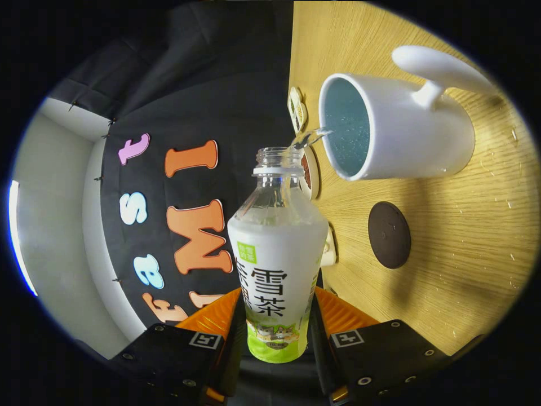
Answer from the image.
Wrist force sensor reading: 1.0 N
What's farther from the viewpoint: the dark round coaster at (389, 234) or the surface at (182, 253)? The surface at (182, 253) is further away.
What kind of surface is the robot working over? It is working over a light wood-grain tabletop.
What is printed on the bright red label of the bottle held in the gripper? The bottle's label isn't red; it is white and green.
Measure the straight-line distance from the white cup at (408, 135) to the dark round coaster at (389, 234). A rough figure will do. Roughly 17cm in a straight line.
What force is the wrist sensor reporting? The wrist sensor is reporting a force of 1.0 N.
Which is the closer of the two, the black cloth booth wall at (227, 84) or the surface at (415, 271)? That would be the surface at (415, 271).
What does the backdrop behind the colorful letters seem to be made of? Black cloth
